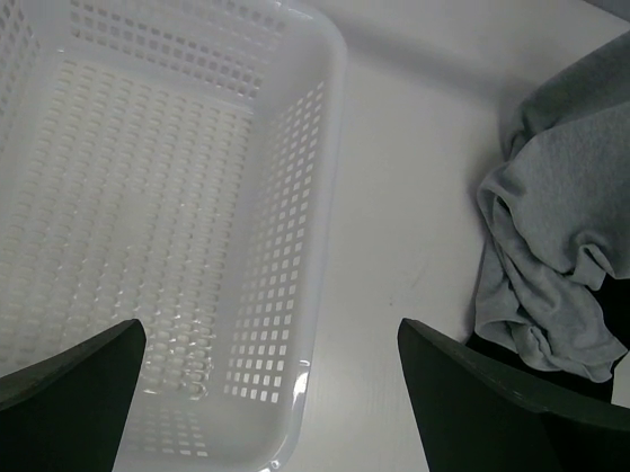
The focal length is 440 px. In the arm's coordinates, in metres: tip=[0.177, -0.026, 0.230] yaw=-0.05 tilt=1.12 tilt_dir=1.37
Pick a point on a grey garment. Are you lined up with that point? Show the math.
Grey garment: pixel (556, 205)
Going straight down, the gripper lands at: (190, 354)
Offset right in the picture: about 0.360 m
Offset up in the picture: about 0.154 m
Picture right, in the arm's axes = (cos(yaw), sin(yaw)) = (cos(-0.05), sin(-0.05)) = (0.999, -0.050)
Picture up, in the arm's axes = (-sin(yaw), cos(yaw)) = (0.050, 0.999)
Move = offset right * picture right + offset up * picture up = 0.360 * (0.999, -0.050) + 0.154 * (0.050, 0.999) = (0.367, 0.136) m
New position = tip + move = (0.177, -0.026) + (0.367, 0.136) = (0.544, 0.110) m
Distance to move = sqrt(0.367^2 + 0.136^2) = 0.391 m
Lined up (within 0.02 m)? 0.391 >= 0.02, so no
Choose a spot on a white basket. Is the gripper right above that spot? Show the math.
White basket: pixel (122, 157)
Going straight down, the gripper lands at: (190, 354)
Offset right in the picture: about -0.064 m
Offset up in the picture: about 0.163 m
Picture right, in the arm's axes = (cos(yaw), sin(yaw)) = (cos(-0.05), sin(-0.05)) = (0.999, -0.050)
Picture up, in the arm's axes = (-sin(yaw), cos(yaw)) = (0.050, 0.999)
Move = offset right * picture right + offset up * picture up = -0.064 * (0.999, -0.050) + 0.163 * (0.050, 0.999) = (-0.056, 0.166) m
New position = tip + move = (0.177, -0.026) + (-0.056, 0.166) = (0.121, 0.140) m
Distance to move = sqrt((-0.056)^2 + 0.166^2) = 0.175 m
Lined up (within 0.02 m)? 0.175 >= 0.02, so no
